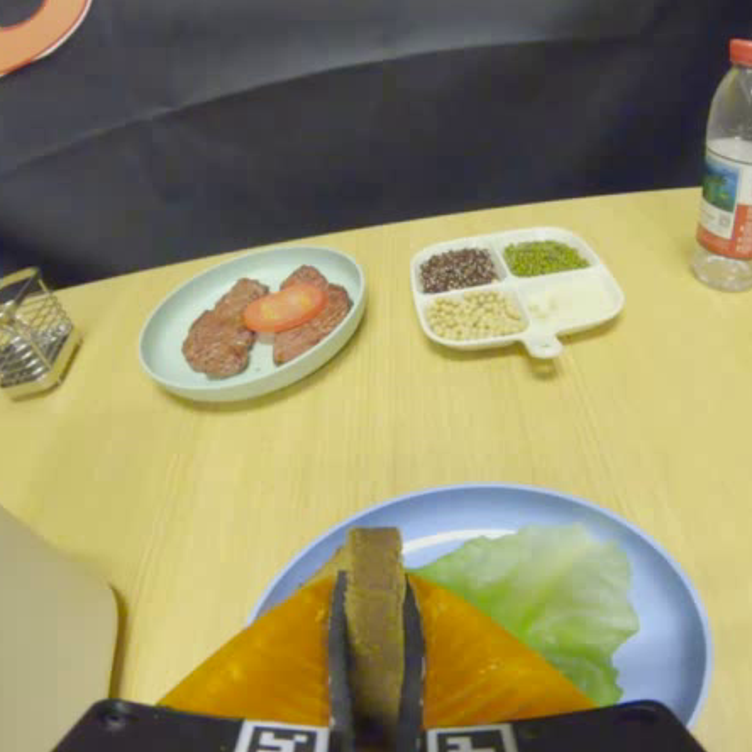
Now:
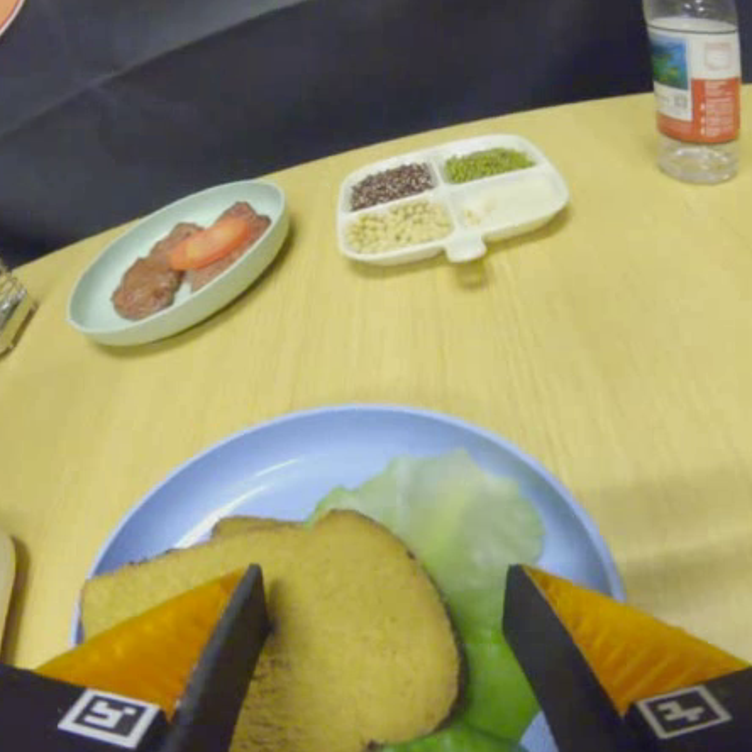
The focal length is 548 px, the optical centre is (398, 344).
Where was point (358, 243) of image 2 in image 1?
[438, 327]
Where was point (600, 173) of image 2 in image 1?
[644, 276]
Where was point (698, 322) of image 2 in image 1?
[727, 417]
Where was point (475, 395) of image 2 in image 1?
[558, 473]
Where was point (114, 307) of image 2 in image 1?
[186, 359]
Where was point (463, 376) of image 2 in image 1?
[546, 456]
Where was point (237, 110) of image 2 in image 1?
[289, 164]
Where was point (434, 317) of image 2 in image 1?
[514, 403]
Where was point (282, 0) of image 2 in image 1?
[347, 60]
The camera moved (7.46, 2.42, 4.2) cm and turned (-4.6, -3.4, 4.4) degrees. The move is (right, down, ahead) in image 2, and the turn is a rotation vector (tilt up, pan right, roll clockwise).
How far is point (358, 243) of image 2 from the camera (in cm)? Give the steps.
Same point in image 1: (438, 327)
Lens distortion: too large to triangulate
Depth by eye ≈ 34.4 cm
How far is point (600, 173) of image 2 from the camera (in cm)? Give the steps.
Same point in image 1: (644, 276)
Lens distortion: too large to triangulate
Depth by eye ≈ 36.6 cm
